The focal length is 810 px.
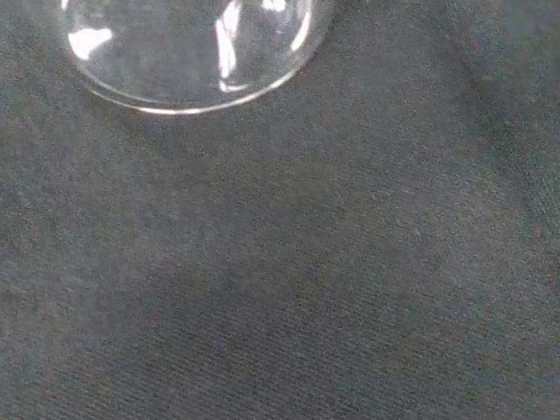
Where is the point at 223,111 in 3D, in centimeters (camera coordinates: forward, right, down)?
(16.8, -1.2, -2.0)

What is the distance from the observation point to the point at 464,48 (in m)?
0.174

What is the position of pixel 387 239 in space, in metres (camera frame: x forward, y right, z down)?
(0.154, 0.020, 0.006)

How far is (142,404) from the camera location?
5.52 inches

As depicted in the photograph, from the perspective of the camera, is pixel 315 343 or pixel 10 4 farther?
pixel 10 4

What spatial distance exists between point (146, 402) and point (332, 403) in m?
0.032

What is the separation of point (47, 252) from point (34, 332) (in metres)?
0.016

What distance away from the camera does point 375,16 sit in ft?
0.586

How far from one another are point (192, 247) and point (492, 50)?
7.6 cm

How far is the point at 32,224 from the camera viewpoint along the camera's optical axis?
0.513ft

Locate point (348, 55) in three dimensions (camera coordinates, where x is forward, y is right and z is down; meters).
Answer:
(0.174, 0.014, -0.033)

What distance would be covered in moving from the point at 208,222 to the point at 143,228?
13 mm

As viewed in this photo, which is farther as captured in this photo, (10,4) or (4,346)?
(10,4)

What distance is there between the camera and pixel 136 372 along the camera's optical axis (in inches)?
5.63

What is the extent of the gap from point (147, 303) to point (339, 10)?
3.04 inches

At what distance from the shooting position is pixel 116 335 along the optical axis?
0.480 ft

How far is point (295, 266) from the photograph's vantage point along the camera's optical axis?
15.2 centimetres

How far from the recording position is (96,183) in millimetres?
160

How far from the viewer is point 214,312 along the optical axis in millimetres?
148

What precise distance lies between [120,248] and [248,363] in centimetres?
3.3
